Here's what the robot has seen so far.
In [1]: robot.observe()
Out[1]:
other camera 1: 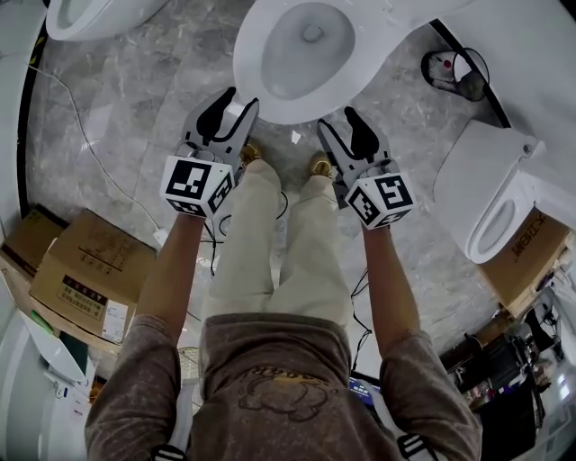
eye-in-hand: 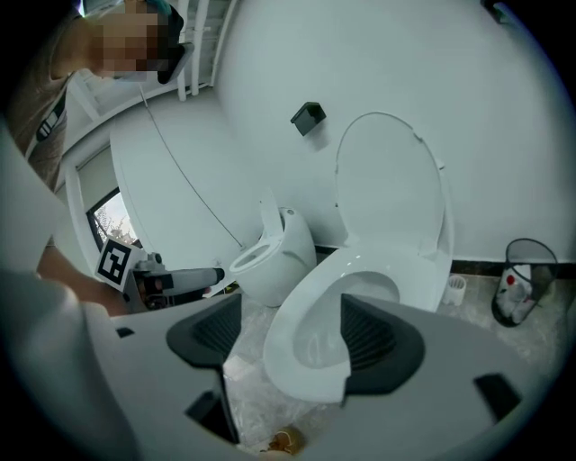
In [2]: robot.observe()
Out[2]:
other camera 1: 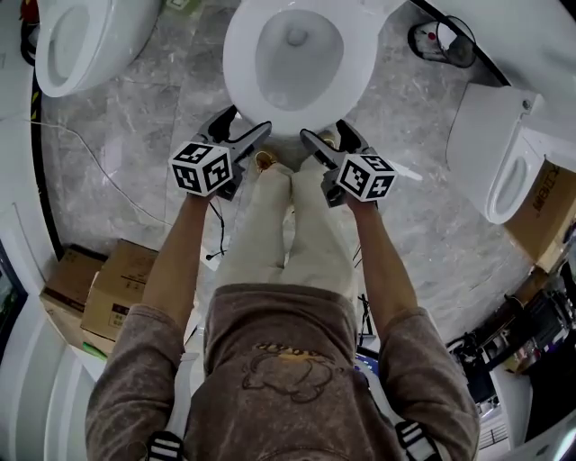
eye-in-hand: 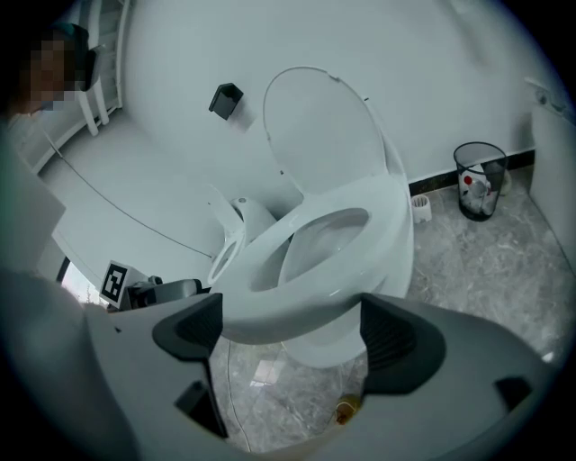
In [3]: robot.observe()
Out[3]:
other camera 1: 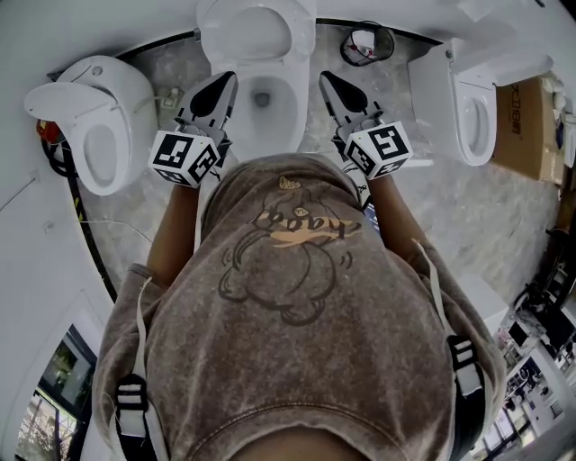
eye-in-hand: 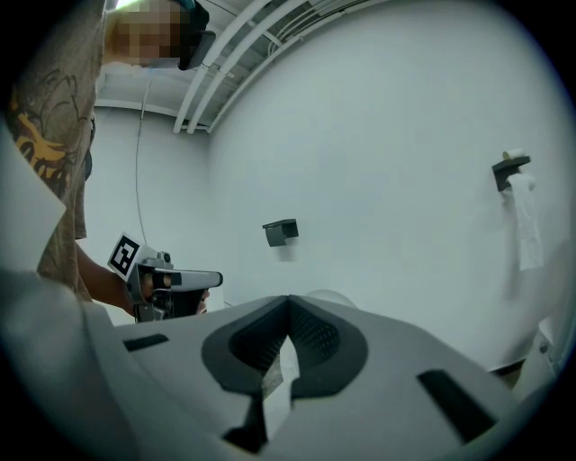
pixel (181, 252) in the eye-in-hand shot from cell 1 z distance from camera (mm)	1216
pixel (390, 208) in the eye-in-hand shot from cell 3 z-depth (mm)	455
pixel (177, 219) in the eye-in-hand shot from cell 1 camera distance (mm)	1189
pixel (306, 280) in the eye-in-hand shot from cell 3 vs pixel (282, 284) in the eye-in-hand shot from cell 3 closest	pixel (306, 280) in the eye-in-hand shot from cell 3
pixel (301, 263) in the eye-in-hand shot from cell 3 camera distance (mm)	743
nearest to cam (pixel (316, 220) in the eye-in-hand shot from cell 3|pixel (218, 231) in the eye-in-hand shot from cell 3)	pixel (316, 220) in the eye-in-hand shot from cell 3
